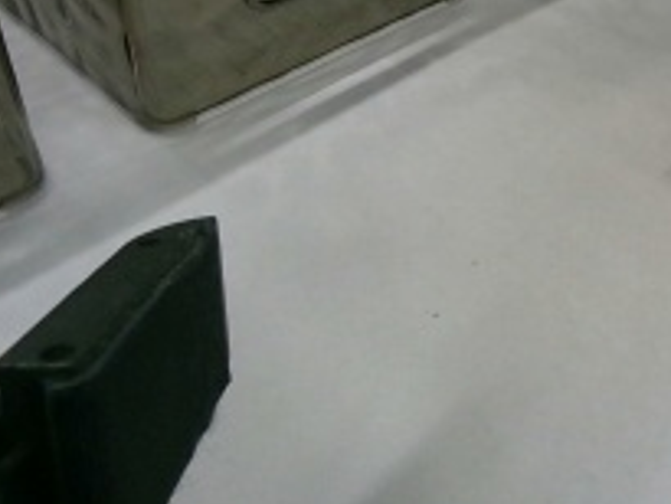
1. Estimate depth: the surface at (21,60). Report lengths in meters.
0.242 meters
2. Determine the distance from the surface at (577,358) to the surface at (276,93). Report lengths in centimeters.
12.9 centimeters
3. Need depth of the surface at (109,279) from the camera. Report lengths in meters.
0.085 meters
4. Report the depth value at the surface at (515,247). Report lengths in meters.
0.198 meters
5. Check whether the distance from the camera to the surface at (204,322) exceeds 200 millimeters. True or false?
false
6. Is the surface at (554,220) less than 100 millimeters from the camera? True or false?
false
